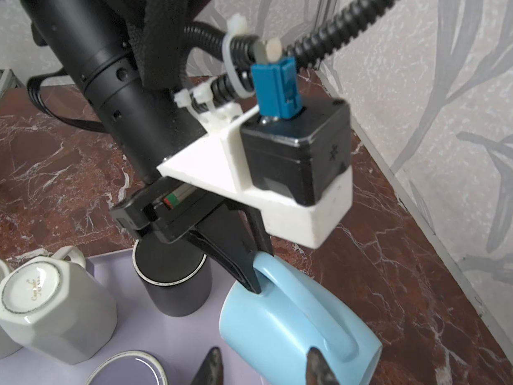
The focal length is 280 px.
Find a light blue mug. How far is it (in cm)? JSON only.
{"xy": [272, 324], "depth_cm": 19.9}
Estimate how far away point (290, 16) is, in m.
0.700
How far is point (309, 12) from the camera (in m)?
0.705
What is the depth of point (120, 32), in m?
0.140
